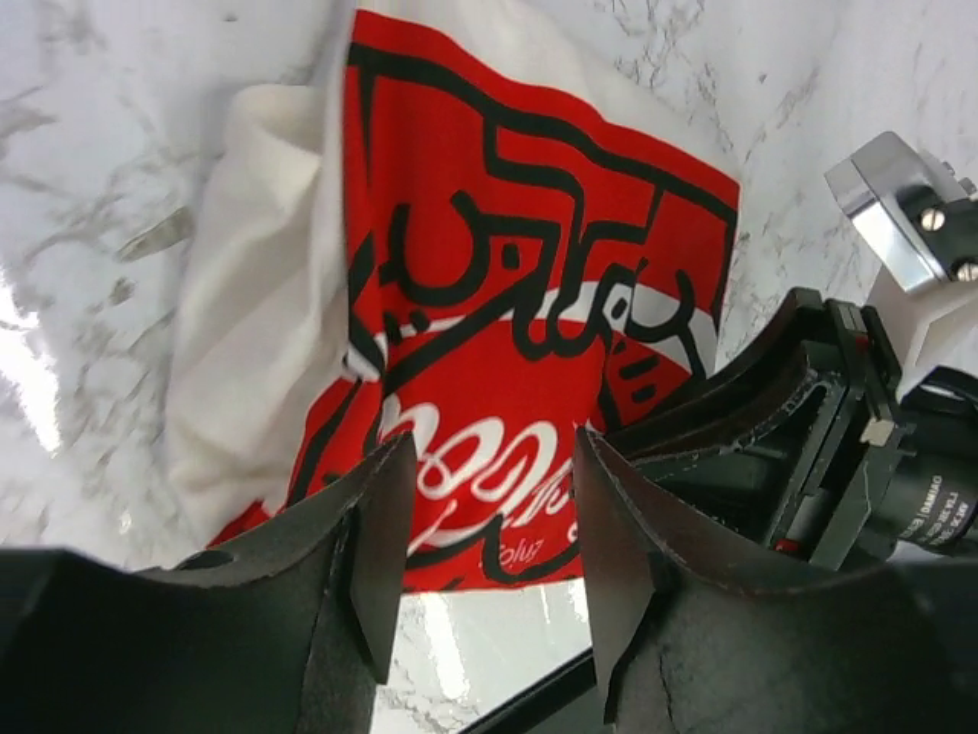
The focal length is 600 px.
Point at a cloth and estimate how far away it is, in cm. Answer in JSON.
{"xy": [463, 245], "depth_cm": 20.5}
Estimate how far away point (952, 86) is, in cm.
38.7
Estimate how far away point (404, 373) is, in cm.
20.7
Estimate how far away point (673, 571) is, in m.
0.067
